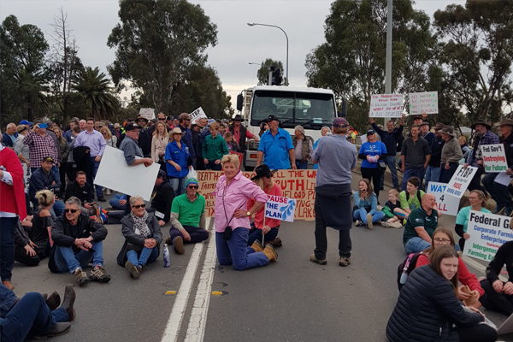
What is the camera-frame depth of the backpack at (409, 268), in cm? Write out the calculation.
Edges: (421, 253), (398, 288)
Actual span across the line of sight: about 41.7 cm
Span in pixels = sqrt((421 - 398)^2 + (288 - 253)^2) = 42 px
Focal length: about 530 px
Distance from the camera = focal length * actual span / span in pixels = 530 * 41.7 / 42 = 526.2 cm
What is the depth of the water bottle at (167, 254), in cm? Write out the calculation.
Edges: (166, 244), (166, 267)
Actual span across the line of sight: about 30.9 cm
Span in pixels = 267 - 244 = 23 px
Distance from the camera = focal length * actual span / span in pixels = 530 * 30.9 / 23 = 712.0 cm
